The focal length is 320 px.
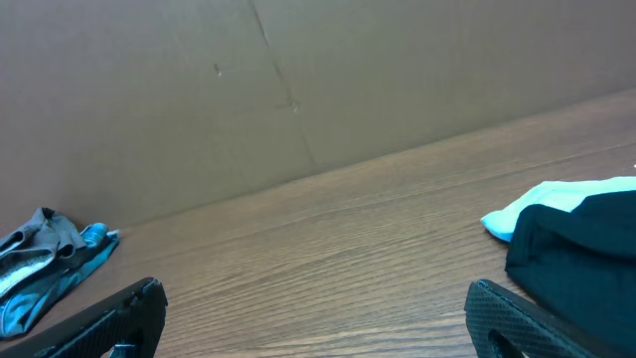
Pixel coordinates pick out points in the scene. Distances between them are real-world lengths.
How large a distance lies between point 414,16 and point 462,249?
38.6 cm

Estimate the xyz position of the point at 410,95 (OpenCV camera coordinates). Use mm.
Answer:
(174, -148, 584)

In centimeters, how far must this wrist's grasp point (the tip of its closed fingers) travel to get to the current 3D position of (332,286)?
28.1

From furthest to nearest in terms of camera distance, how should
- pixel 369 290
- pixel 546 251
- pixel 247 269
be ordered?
pixel 247 269
pixel 369 290
pixel 546 251

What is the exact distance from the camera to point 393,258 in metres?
0.370

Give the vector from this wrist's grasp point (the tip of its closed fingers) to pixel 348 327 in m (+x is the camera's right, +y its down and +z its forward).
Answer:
(0.032, 0.108, 0.211)

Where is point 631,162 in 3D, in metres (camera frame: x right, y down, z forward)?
(0.376, -0.018, 0.380)

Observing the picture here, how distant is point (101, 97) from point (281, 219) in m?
0.416

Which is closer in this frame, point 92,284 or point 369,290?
point 369,290

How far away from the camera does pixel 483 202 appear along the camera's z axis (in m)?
0.404

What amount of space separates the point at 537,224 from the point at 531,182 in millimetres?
146

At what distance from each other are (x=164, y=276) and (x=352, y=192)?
326 mm

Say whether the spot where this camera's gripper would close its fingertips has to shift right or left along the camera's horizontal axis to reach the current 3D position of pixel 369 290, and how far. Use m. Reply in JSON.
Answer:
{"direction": "right", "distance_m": 0.057}

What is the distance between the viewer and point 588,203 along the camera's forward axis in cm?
33.5

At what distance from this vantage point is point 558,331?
62 millimetres

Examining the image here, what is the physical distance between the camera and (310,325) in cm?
32.3

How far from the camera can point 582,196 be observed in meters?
0.350

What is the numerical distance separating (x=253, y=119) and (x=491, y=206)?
0.425 metres

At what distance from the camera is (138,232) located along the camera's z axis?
0.695m

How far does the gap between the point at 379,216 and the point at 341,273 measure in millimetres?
114

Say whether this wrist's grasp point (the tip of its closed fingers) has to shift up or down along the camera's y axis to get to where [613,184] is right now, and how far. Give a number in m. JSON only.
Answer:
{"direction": "up", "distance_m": 0.028}

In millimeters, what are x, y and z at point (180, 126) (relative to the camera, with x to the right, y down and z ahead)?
(-262, -99, 624)

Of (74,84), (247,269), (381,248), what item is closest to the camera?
(381,248)

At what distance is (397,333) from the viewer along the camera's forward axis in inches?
11.17

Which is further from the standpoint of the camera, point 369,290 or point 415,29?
point 415,29

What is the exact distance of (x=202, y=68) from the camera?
1.880 feet
